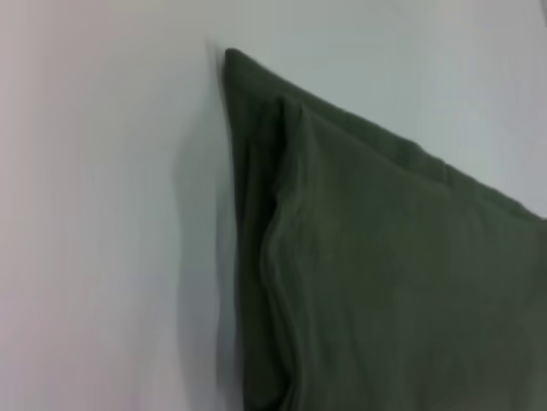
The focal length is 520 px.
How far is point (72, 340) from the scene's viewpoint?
17.9 centimetres

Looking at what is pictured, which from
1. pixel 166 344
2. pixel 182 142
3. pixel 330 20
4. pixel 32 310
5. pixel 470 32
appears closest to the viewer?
pixel 32 310

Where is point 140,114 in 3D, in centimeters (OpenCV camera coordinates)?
(-5.5, -4.1, 22.6)

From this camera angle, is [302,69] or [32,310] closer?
[32,310]

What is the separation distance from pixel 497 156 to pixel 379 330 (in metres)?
0.329

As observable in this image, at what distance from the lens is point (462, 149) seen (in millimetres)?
488

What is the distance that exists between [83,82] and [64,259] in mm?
73

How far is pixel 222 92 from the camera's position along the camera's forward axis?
0.268 m

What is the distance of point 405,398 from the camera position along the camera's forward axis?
308 mm

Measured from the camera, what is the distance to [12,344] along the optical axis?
165 mm

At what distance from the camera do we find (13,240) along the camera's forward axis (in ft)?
0.569

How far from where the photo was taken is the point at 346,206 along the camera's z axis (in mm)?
317

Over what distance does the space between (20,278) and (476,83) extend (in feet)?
1.725

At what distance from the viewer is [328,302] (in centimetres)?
27.5

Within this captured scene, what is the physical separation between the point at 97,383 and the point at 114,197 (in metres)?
0.069

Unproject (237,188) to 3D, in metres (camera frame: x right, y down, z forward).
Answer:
(-0.015, -0.009, 0.254)

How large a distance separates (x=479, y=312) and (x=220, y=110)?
0.274 m

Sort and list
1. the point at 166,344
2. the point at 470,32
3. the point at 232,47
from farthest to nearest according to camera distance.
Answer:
the point at 470,32 → the point at 232,47 → the point at 166,344

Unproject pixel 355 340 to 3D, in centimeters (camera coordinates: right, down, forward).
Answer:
(4.8, 7.2, 28.6)

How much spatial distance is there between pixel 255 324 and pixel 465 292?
0.771ft

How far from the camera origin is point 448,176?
440 millimetres

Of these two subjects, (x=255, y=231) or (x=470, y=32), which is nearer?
(x=255, y=231)

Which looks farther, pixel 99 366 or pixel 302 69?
pixel 302 69
